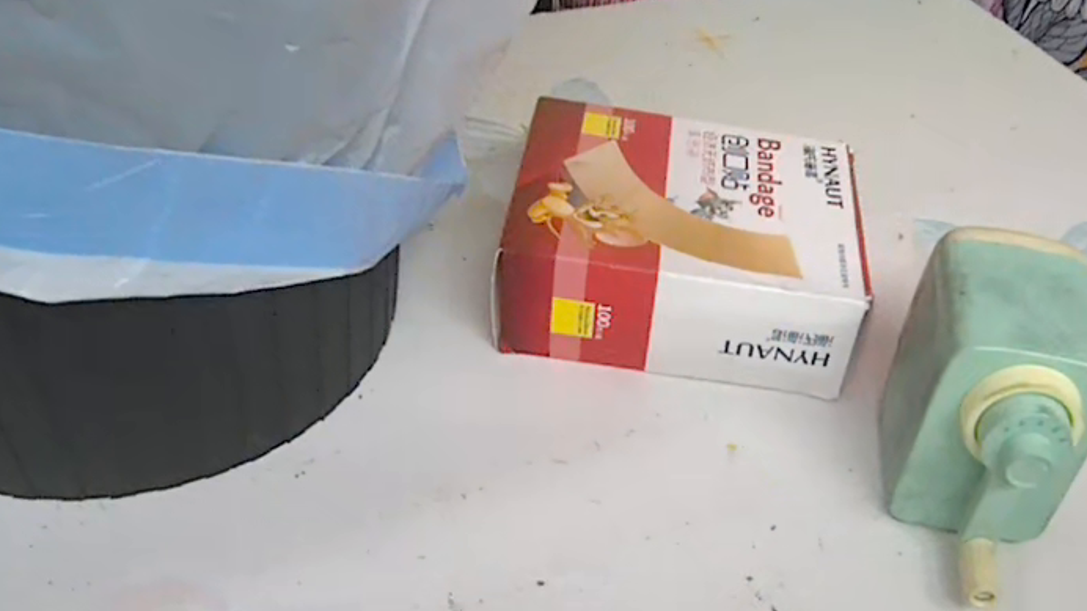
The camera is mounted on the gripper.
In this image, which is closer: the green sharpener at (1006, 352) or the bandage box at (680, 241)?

Closer: the green sharpener

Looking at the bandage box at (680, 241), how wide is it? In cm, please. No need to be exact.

About 13 cm across.

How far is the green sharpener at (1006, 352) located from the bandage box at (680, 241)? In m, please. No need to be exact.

Close to 0.13 m.

